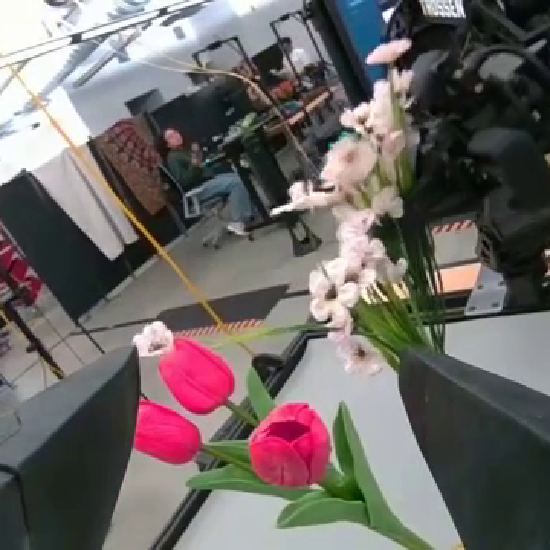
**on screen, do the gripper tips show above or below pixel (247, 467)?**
above

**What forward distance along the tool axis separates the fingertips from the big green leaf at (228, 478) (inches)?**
around 5.6 in

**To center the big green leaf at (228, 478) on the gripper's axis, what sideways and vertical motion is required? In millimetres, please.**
left 16 mm; down 158 mm

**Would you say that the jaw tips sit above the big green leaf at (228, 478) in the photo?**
yes

